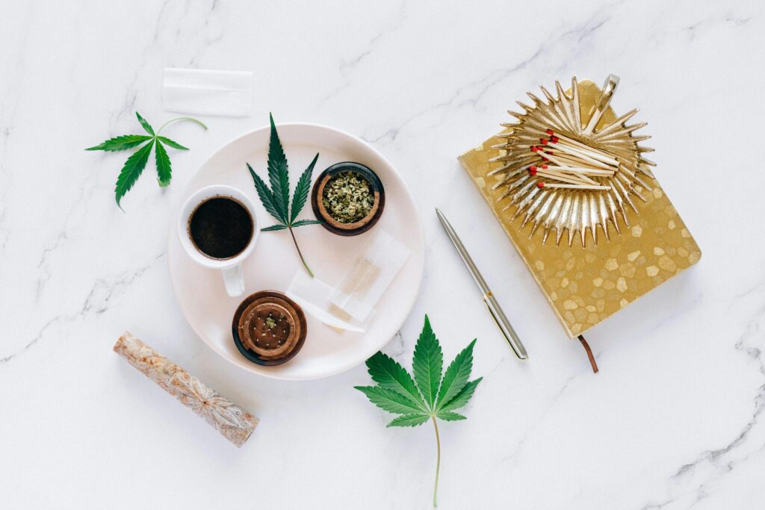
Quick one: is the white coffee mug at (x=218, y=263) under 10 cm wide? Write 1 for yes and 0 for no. 1
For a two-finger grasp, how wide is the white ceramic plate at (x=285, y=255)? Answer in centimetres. 20 cm.
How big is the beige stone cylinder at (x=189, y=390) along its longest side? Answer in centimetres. 13 cm.
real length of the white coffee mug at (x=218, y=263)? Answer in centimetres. 8 cm.
